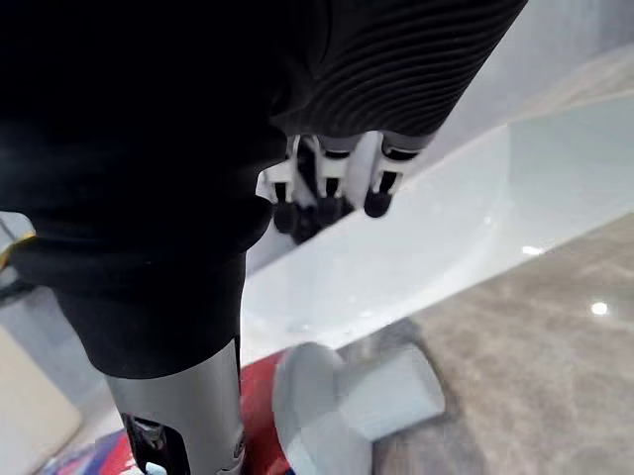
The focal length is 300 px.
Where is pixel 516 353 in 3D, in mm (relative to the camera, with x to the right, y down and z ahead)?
(81, 41, 117)

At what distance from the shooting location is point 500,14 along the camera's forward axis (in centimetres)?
6.0

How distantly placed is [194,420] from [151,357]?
0.02m

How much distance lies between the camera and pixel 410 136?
100mm

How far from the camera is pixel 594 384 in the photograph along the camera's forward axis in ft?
0.31

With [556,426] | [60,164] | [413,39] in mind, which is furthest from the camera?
[556,426]

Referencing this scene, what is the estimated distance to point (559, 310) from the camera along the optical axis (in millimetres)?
125

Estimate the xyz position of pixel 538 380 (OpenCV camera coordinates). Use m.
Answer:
(0.080, 0.046, 0.104)

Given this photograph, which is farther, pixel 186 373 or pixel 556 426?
pixel 556 426

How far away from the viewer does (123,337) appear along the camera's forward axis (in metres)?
0.06

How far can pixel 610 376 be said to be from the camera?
0.307 ft

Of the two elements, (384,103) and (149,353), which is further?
(384,103)

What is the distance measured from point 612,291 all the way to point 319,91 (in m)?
0.14

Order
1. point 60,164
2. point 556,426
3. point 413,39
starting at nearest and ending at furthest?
1. point 60,164
2. point 413,39
3. point 556,426

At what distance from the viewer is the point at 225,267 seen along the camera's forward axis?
0.06 metres

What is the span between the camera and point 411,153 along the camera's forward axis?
0.12 m

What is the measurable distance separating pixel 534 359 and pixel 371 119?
10.6 centimetres

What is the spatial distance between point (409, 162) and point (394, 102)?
0.196 ft

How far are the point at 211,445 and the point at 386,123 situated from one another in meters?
0.10

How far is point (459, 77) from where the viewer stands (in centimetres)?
7.5

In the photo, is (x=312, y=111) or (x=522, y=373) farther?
(x=522, y=373)

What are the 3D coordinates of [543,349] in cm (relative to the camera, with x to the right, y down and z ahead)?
(8.8, 3.8, 11.3)
